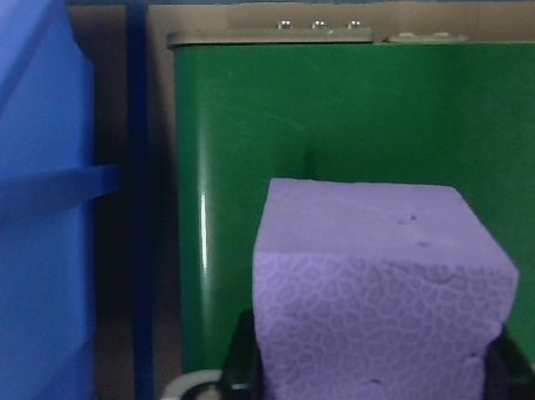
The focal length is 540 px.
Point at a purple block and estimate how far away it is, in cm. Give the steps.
Position in the image: (385, 288)
Edge pixels: (254, 301), (512, 301)
Apparent size = 512 − 254 = 258 px
True size ≈ 6.2 cm
Distance from the camera = focal length × true size / apparent size = 540 × 6.2 / 258 = 13.0 cm
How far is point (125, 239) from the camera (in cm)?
27.8
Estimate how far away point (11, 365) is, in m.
0.185
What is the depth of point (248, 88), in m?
0.210
